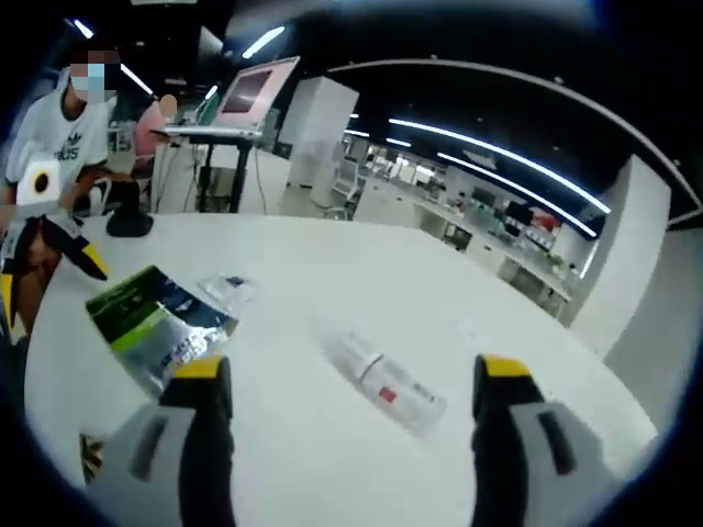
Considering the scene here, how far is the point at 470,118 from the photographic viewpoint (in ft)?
9.978

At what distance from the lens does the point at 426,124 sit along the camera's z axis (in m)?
3.841

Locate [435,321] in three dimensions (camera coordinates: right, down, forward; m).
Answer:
(0.138, 0.099, 0.348)

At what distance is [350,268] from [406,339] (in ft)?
0.580

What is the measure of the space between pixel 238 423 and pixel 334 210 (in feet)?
11.218

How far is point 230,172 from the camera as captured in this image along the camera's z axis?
1.659 m

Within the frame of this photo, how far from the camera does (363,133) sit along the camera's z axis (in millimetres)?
4721

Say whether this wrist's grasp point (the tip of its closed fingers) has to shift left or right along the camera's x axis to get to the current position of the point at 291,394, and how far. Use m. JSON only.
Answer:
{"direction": "left", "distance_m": 0.060}

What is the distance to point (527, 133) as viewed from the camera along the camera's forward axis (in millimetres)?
2331

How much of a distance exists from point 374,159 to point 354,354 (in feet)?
17.063

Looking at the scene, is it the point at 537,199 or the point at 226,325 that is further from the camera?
the point at 537,199

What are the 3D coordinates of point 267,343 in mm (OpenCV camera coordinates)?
(-81, 81, 206)

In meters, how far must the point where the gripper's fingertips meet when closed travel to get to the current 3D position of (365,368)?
0.080

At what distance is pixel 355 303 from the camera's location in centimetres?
32.2

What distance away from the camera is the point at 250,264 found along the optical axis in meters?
0.317

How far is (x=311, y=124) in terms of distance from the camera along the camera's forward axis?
11.992 ft

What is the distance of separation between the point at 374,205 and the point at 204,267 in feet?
8.754

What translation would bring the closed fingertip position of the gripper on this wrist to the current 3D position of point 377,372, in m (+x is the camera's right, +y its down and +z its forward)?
(0.013, 0.046, 0.061)

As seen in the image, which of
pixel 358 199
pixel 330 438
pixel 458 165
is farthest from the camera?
pixel 458 165

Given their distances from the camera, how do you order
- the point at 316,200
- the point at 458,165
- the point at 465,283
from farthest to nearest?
the point at 458,165, the point at 316,200, the point at 465,283

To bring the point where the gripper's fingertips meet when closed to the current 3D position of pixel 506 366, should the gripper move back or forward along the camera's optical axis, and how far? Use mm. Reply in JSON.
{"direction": "back", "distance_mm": 52}

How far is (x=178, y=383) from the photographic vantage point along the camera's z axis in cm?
6.5

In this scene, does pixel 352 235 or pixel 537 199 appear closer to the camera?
pixel 352 235

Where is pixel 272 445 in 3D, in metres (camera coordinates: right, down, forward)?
(-0.055, 0.132, 0.118)

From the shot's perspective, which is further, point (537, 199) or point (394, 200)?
point (537, 199)

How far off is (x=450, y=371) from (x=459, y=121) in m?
4.543

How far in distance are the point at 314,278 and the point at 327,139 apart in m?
4.335
